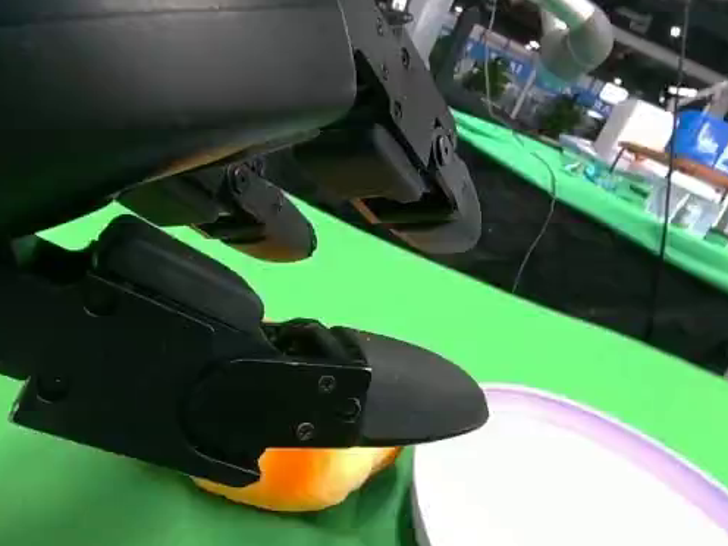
[request] distance between the point at <668, 0> and the bread at <294, 479>? Tell me briefly.
[reply] I'd say 625.4 cm.
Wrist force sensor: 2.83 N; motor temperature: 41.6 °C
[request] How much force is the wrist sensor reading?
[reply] 2.83 N
[request] The point at <118, 501> vs the point at <668, 0>: is the first one farther from the camera? (Y/N)
[reply] N
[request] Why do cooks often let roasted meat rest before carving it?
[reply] So it keeps more of its juices
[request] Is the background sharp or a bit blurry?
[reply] A bit blurry
[request] Estimate how far from the lens the bread at <294, 479> is. Tell me briefly.
[reply] 18.0 cm or so.
[request] Which is nearest the camera out of the point at <185, 510> and the point at <104, 9>? Tell me briefly.
[reply] The point at <104, 9>, it seems.
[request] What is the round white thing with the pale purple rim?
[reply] It looks like a plate.
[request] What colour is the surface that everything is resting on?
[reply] Bright green
